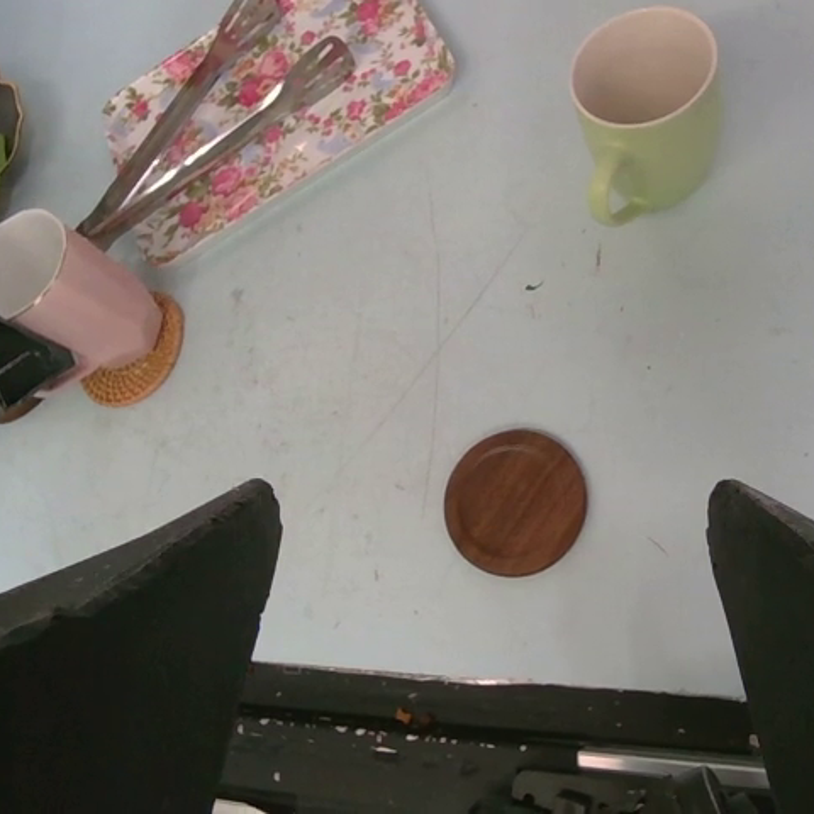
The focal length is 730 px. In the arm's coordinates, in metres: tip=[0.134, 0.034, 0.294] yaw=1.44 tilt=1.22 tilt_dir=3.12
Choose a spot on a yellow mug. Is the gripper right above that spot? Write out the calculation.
Yellow mug: at (643, 66)
Spot straight below the gripper: (648, 594)
Offset right in the image: about 0.027 m
Offset up in the image: about 0.296 m
Image right, in the arm's axes = (cos(yaw), sin(yaw)) = (cos(1.44), sin(1.44)) = (0.130, 0.991)
Image up, in the arm's axes = (-sin(yaw), cos(yaw)) = (-0.991, 0.130)
Move = offset right * image right + offset up * image up = 0.027 * (0.130, 0.991) + 0.296 * (-0.991, 0.130) = (-0.290, 0.065) m
Goal = tip + move = (0.134, 0.034) + (-0.290, 0.065) = (-0.156, 0.099) m
Length of the move = sqrt((-0.290)^2 + 0.065^2) = 0.297 m
Lined up (within 0.02 m)? 0.297 >= 0.02, so no
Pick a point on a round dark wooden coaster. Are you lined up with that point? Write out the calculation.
Round dark wooden coaster: at (519, 484)
Spot straight below the gripper: (648, 594)
Offset right in the image: about -0.073 m
Offset up in the image: about 0.068 m
Image right, in the arm's axes = (cos(yaw), sin(yaw)) = (cos(1.44), sin(1.44)) = (0.130, 0.991)
Image up, in the arm's axes = (-sin(yaw), cos(yaw)) = (-0.991, 0.130)
Move = offset right * image right + offset up * image up = -0.073 * (0.130, 0.991) + 0.068 * (-0.991, 0.130) = (-0.077, -0.064) m
Goal = tip + move = (0.134, 0.034) + (-0.077, -0.064) = (0.057, -0.030) m
Length of the move = sqrt((-0.077)^2 + (-0.064)^2) = 0.100 m
Lined up (within 0.02 m)? 0.100 >= 0.02, so no
